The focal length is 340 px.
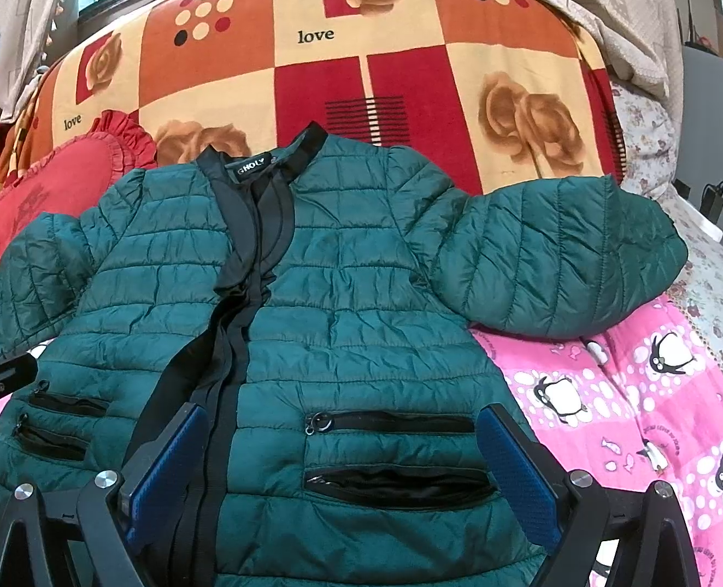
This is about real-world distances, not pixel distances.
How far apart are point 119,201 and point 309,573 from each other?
46.3cm

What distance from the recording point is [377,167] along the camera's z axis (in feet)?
1.27

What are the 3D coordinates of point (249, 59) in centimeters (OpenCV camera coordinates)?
(-16.5, -36.7, 40.5)

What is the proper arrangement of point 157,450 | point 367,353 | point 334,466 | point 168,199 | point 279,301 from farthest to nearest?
point 168,199, point 279,301, point 367,353, point 334,466, point 157,450

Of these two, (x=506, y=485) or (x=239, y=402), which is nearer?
(x=506, y=485)

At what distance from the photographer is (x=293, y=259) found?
0.34 m

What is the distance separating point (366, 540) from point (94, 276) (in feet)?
1.31

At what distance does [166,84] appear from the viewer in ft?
1.35

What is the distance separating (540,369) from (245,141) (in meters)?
0.47

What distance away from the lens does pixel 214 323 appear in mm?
274

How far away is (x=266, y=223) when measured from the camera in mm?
357

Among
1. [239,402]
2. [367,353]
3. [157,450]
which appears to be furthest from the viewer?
[367,353]

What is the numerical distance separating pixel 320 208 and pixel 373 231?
0.07 metres

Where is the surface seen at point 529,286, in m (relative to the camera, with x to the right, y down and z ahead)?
(0.166, -0.008, 0.301)

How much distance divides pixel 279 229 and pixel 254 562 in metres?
0.32

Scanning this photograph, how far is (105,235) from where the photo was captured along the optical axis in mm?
327

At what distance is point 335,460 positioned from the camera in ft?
0.60

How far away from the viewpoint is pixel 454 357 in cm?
26.6

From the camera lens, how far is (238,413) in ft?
0.67

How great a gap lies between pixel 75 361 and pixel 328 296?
10.32 inches

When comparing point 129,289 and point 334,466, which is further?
point 129,289

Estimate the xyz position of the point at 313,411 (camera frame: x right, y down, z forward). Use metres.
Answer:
(-0.031, 0.078, 0.211)

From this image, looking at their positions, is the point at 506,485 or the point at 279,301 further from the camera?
the point at 279,301
